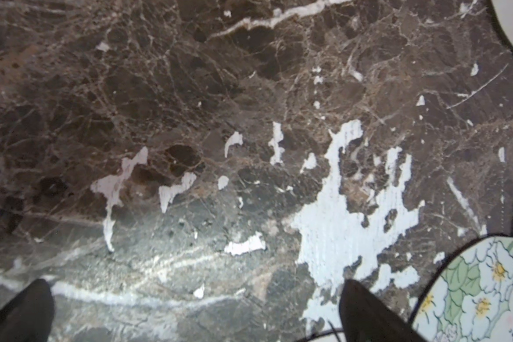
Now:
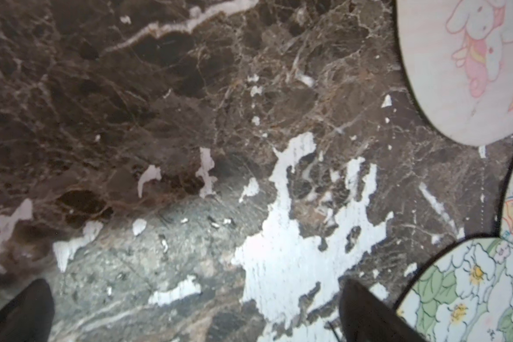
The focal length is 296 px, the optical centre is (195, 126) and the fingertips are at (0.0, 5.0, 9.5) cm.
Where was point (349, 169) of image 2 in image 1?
[388, 156]
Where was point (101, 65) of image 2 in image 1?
[207, 46]
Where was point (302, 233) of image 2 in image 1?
[349, 208]
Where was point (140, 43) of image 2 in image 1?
[236, 33]
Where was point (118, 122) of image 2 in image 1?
[215, 93]
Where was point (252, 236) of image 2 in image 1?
[308, 205]
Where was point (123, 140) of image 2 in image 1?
[217, 108]
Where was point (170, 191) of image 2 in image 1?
[248, 155]
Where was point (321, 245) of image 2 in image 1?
[364, 221]
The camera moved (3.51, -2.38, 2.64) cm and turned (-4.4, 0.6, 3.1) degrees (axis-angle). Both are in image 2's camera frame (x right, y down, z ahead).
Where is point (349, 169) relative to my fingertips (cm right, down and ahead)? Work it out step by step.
In image 1: (388, 156)
Lens distortion: small
With the camera's turn undone = (388, 156) rotated by (4.4, -0.6, -3.1) degrees = (384, 123)
Shift in y = 123 - 169 = -46 px
Pixels from centre = 123 - 126 = -3 px
Depth = (focal length * move down - pixels from centre * move ahead) / shift = (296 * (-2.38) - (-3) * 2.64) / (-46) = (-704.48 - (-7.92)) / (-46) = -696.56 / (-46) = 15.1 cm
Right of the camera ~ 7.9 cm
Down from the camera ~ 2.0 cm
From the fingertips = (right, down, depth) - fingertips = (7.9, 2.0, 15.1) - (0.0, 5.0, 9.5) = (7.9, -3.0, 5.6) cm
Between the fingers? no
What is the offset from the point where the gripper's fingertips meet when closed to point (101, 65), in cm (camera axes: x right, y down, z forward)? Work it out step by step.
In image 1: (207, 46)
Lens distortion: small
With the camera's turn undone = (207, 46) rotated by (4.4, -0.6, -3.1) degrees = (199, 21)
Shift in x = 199 - 101 = 98 px
Pixels from centre = 199 - 195 = 4 px
Depth = (focal length * move right - pixels from centre * move ahead) / shift = (296 * 3.51 - 4 * 2.64) / 98 = (1038.96 - 10.56) / 98 = 1028.4 / 98 = 10.5 cm
Right of the camera ~ -3.3 cm
Down from the camera ~ -2.0 cm
From the fingertips = (right, down, depth) - fingertips = (-3.3, -2.0, 10.5) - (0.0, 5.0, 9.5) = (-3.3, -7.0, 1.0) cm
Between the fingers? no
